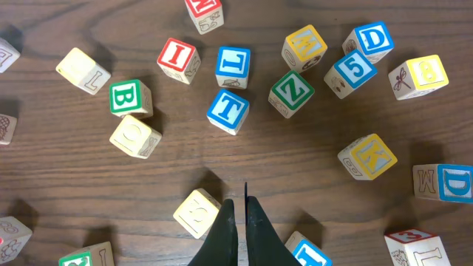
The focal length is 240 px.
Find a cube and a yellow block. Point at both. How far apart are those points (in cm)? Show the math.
Cube: at (352, 71), depth: about 22.0 cm
Yellow block: at (372, 154), depth: about 20.5 cm
Gap across the image: about 7.6 cm
Depth gap = 22.0 - 20.5 = 1.5 cm
Distance = sqrt(gap across the image^2 + depth gap^2) = sqrt(7.6^2 + 1.5^2) = 7.7 cm
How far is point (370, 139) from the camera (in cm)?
20.7
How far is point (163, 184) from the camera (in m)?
0.238
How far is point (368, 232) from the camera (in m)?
0.222
